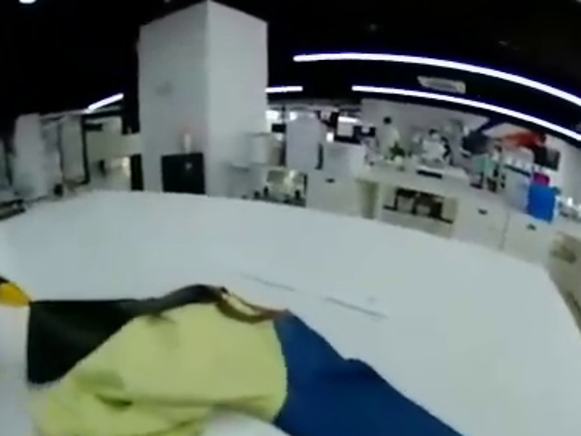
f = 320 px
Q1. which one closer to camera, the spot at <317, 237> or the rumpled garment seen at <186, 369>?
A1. the rumpled garment seen at <186, 369>

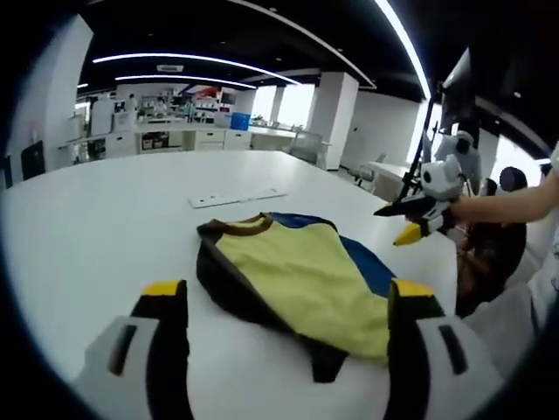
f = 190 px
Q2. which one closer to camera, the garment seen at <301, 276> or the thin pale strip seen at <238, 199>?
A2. the garment

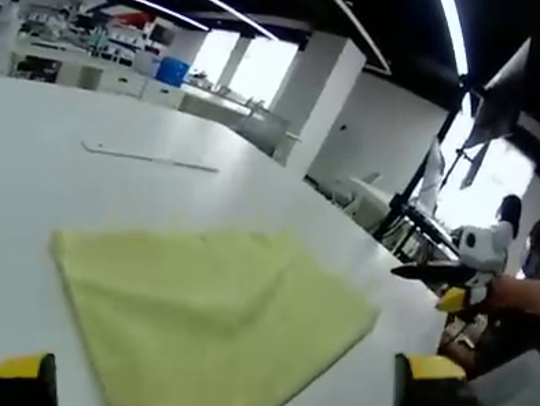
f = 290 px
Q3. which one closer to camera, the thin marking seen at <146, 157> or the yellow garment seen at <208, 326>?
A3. the yellow garment

